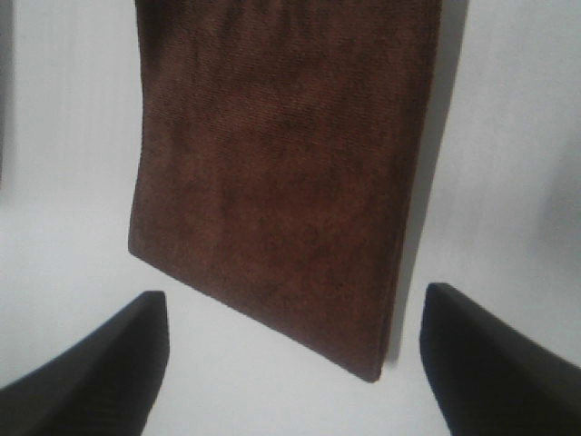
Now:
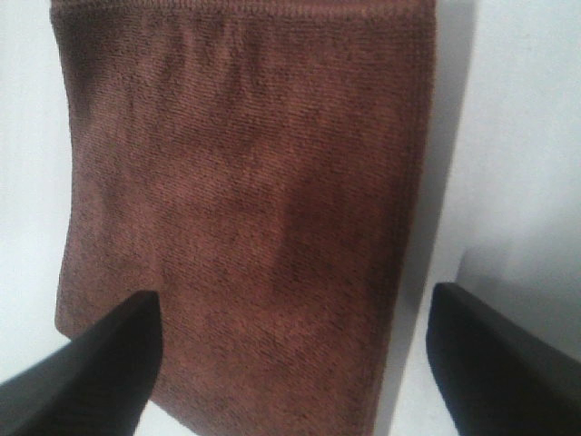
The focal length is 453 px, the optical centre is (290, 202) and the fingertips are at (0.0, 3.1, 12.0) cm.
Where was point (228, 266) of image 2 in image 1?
[278, 176]
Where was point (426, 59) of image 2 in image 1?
out of view
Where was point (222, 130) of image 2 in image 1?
[274, 65]
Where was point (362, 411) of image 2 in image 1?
[387, 269]
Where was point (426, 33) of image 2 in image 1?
out of view
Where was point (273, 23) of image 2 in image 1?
out of view
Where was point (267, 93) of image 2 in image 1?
[311, 31]
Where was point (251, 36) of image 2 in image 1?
out of view
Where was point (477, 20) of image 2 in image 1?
out of view
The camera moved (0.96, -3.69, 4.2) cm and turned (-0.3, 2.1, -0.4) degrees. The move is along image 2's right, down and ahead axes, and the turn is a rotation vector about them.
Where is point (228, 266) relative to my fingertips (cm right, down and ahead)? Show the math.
In image 1: (278, 176)
Lens distortion: small
With the camera's turn undone = (278, 176) rotated by (0.3, -2.1, 0.4) degrees = (262, 173)
Parallax in y = 173 - 266 = -93 px
Pixels from centre = 173 - 202 = -29 px
Depth = (focal length · move down - pixels from centre · move ahead) / parallax = (453 · (-3.69) - (-29) · 4.2) / (-93) = (-1671.57 - (-121.8)) / (-93) = -1549.77 / (-93) = 16.7 cm
Right of the camera = (x - centre x) · depth / focal length = (228 - 290) · 16.7 / 453 = -2.3 cm
Down from the camera = (y - centre y) · depth / focal length = (266 - 202) · 16.7 / 453 = 2.4 cm
From the fingertips = (right, down, depth) - fingertips = (-2.3, 2.4, 16.7) - (0.0, 3.1, 12.0) = (-2.3, -0.7, 4.7) cm
Is that point where the fingertips would close? no
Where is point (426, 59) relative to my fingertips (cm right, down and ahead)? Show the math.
In image 1: out of view, so can't triangulate
Depth ≈ 11.6 cm
Right of the camera = (x - centre x) · depth / focal length = (426 - 290) · 11.6 / 453 = 3.5 cm
Down from the camera = (y - centre y) · depth / focal length = (59 - 202) · 11.6 / 453 = -3.7 cm
From the fingertips = (right, down, depth) - fingertips = (3.5, -3.7, 11.6) - (0.0, 3.1, 12.0) = (3.5, -6.8, -0.4) cm
Is that point where the fingertips would close? no
